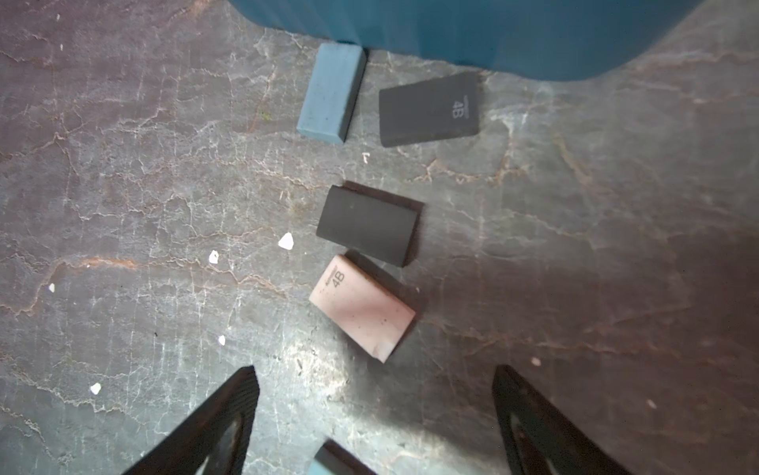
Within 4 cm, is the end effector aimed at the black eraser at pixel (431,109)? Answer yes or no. No.
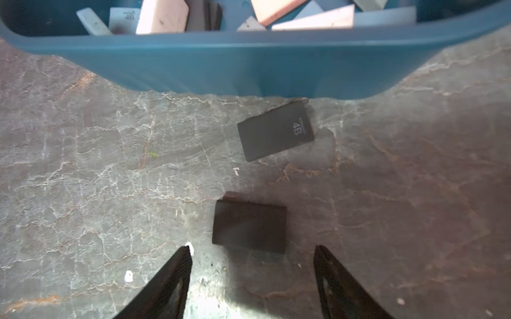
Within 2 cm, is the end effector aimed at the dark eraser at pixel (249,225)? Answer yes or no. Yes.
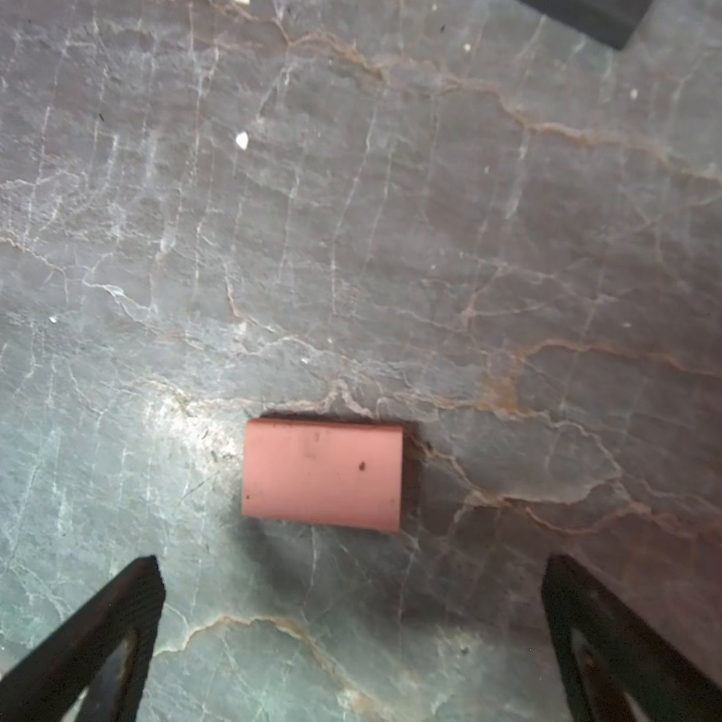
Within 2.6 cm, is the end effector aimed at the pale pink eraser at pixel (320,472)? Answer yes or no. Yes.
